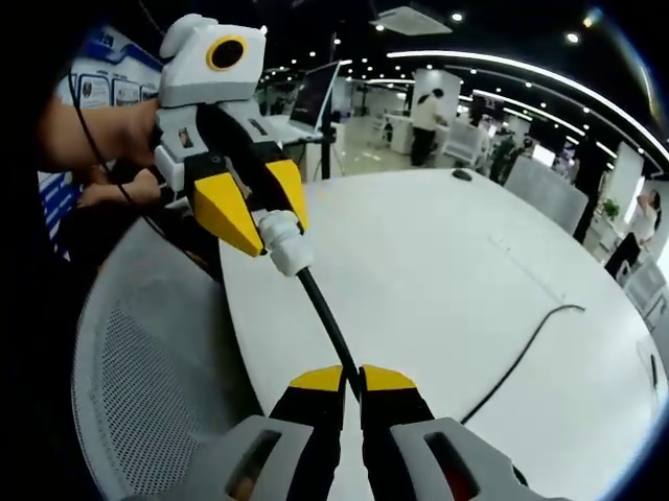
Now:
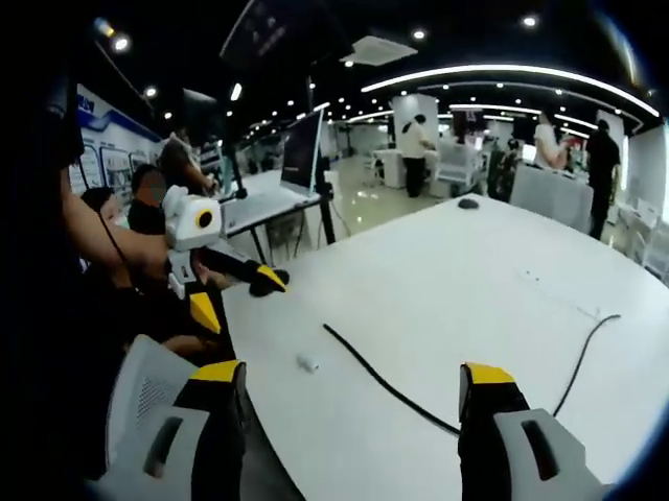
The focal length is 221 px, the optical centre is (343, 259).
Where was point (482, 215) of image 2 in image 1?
[473, 187]
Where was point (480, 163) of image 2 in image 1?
[490, 151]
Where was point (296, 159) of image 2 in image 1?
[307, 103]
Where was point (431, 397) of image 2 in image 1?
[387, 311]
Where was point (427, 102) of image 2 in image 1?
[450, 81]
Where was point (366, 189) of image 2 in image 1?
[370, 149]
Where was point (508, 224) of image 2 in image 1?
[496, 202]
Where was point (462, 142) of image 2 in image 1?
[475, 125]
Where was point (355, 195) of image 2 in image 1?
[359, 153]
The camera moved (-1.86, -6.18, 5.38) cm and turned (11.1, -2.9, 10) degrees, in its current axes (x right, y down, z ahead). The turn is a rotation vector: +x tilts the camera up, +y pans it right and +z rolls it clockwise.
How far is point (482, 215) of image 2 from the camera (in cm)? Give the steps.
Same point in image 1: (473, 187)
Lens distortion: too large to triangulate
Depth by eye: about 74.6 cm
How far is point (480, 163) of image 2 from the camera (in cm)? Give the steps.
Same point in image 1: (490, 151)
Lens distortion: too large to triangulate
Depth by eye: about 266.3 cm
